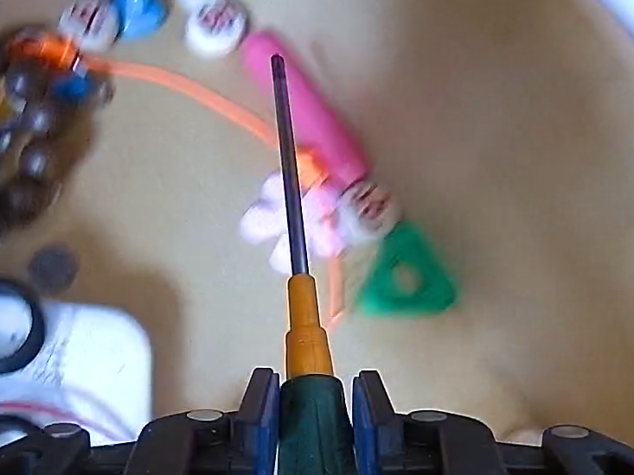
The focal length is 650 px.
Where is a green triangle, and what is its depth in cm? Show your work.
Pixel: (403, 279)
Opposite edges: (404, 222), (406, 316)
Apparent span = sqrt((406 - 404)^2 + (316 - 222)^2) = 94 px
True span: about 4.2 cm
Distance from the camera = focal length * true span / apparent span = 650 * 4.2 / 94 = 29.0 cm
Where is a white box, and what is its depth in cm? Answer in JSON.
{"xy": [63, 369], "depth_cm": 20.1}
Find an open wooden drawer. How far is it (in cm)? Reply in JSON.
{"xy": [625, 216], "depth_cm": 19.2}
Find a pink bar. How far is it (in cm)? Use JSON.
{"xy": [313, 110], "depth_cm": 28.3}
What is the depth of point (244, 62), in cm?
29.6
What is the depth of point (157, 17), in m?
0.285
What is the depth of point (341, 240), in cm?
27.6
